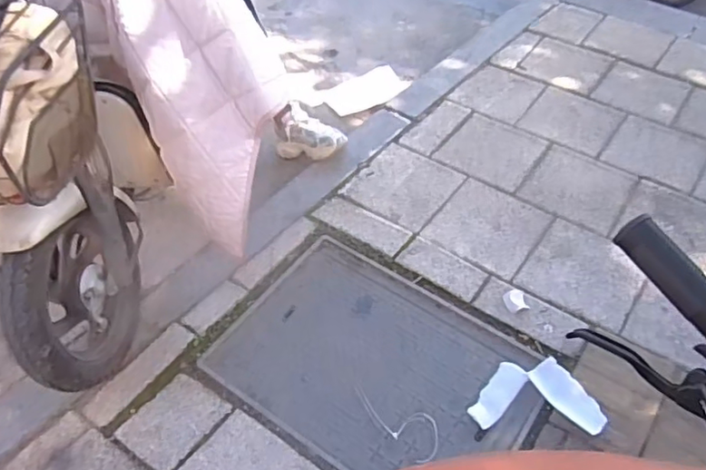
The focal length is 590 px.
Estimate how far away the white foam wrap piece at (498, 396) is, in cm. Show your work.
Edges: (519, 366), (476, 424)
True span ≈ 14.4 cm
Span in the image = sqrt((519 - 476)^2 + (424 - 366)^2) = 72 px
Depth = focal length * true span / span in the image = 590 * 14.4 / 72 = 118.0 cm
